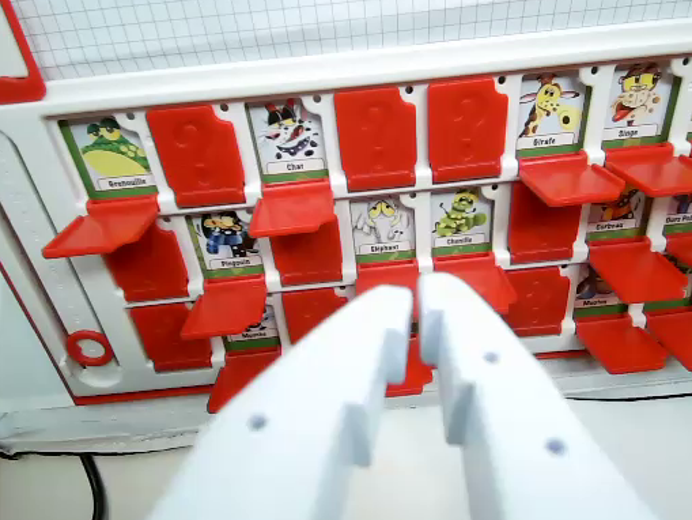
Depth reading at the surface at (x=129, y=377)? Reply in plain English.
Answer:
The distance from the camera to the surface at (x=129, y=377) comes out to 221 mm.
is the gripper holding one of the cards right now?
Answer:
No, there's nothing between its fingers.
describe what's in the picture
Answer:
A white gripper is in front of a white game board with rows of red flaps, some open to show cartoon animal cards with French names and some closed.
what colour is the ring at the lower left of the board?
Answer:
The ring is red.
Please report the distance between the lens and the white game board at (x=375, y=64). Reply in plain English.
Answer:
Relative to the camera, the white game board at (x=375, y=64) sits at a depth of 152 mm.
